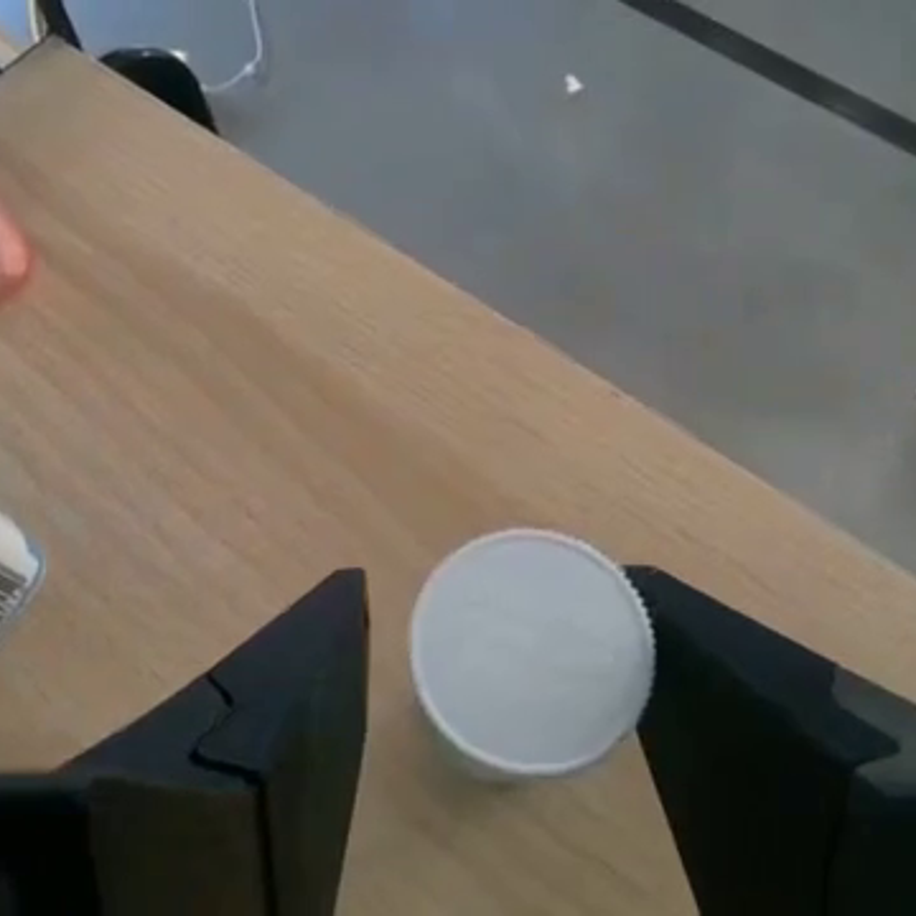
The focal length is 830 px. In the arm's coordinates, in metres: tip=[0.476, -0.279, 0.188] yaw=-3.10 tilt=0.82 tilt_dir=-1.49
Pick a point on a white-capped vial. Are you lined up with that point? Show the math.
White-capped vial: at (533, 647)
Where the gripper would land if lowered vertically: (507, 597)
Gap right in the picture ~ 0.001 m
Gap up in the picture ~ -0.012 m
Picture right, in the arm's axes = (cos(yaw), sin(yaw)) = (cos(-3.10), sin(-3.10)) = (-0.999, -0.042)
Picture up, in the arm's axes = (-sin(yaw), cos(yaw)) = (0.042, -0.999)
Move = gap right * picture right + gap up * picture up = 0.001 * (-0.999, -0.042) + (-0.012) * (0.042, -0.999) = (-0.002, 0.012) m
Goal = tip + move = (0.476, -0.279) + (-0.002, 0.012) = (0.474, -0.267) m
Distance to move = sqrt((-0.002)**2 + 0.012**2) = 0.012 m
Lined up (within 0.02 m)? 0.012 < 0.02, so yes
